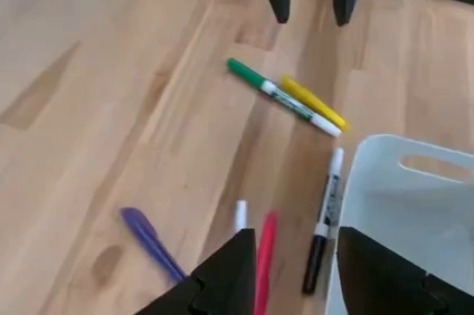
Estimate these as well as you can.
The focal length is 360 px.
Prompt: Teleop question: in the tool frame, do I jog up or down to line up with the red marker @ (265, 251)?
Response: Down.

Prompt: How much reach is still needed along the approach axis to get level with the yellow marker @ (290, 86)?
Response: 27.4 centimetres.

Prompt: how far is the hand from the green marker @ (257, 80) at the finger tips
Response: 27.6 centimetres.

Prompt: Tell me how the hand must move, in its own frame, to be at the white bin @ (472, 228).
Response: 16.4 centimetres right, 9.0 centimetres down, 17.9 centimetres forward.

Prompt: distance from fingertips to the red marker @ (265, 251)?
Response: 17.5 centimetres.

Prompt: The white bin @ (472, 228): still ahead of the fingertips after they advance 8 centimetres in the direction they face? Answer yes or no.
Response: Yes.

